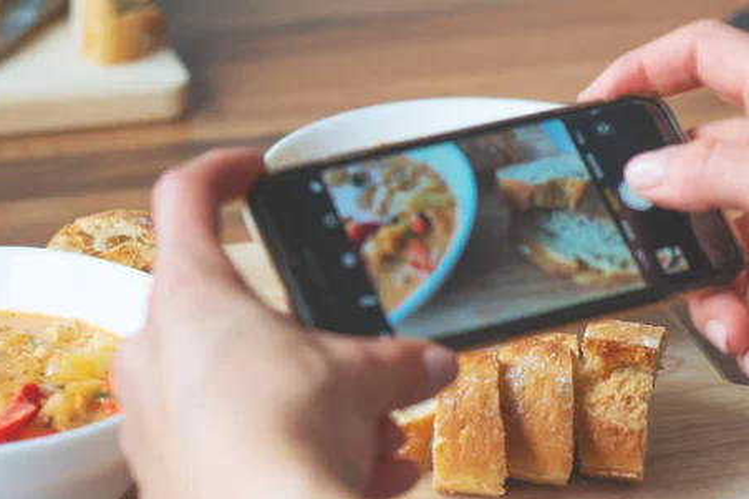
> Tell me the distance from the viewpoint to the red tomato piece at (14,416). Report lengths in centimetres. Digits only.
80.3
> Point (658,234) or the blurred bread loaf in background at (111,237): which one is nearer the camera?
point (658,234)
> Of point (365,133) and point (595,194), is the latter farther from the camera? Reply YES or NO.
NO.
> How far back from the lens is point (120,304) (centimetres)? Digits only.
88.3
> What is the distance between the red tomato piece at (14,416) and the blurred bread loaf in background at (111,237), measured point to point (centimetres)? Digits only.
18.1
